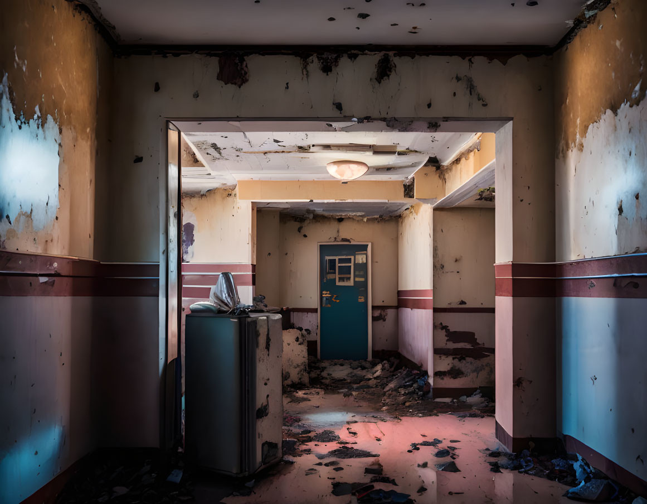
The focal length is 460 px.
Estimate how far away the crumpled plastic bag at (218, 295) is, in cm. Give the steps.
Endpoints: (189, 306), (249, 306)
Real size ≈ 39.7 cm
Apparent size = 249 − 189 = 60 px
Distance = focal length × real size / apparent size = 460 × 39.7 / 60 = 304.4 cm
